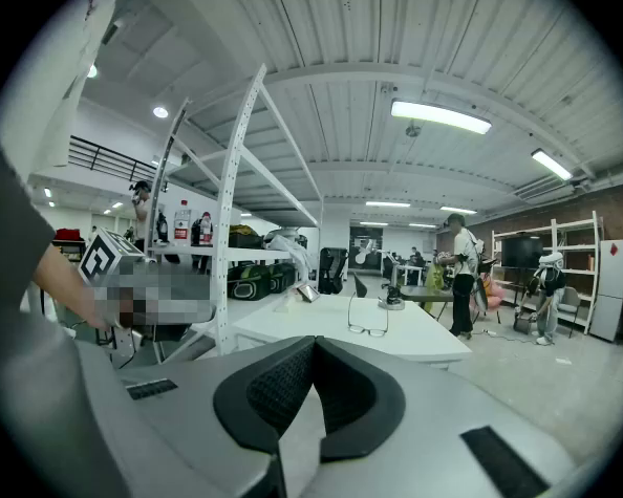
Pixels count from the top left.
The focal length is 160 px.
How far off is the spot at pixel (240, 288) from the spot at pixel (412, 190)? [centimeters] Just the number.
448.0

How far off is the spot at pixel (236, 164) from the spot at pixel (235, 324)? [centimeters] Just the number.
59.8

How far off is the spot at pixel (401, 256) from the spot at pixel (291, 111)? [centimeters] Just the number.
494.4

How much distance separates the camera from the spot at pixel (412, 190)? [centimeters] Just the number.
362.4

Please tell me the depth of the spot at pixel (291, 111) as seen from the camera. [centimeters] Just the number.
177.9

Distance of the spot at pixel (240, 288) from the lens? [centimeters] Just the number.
107.8

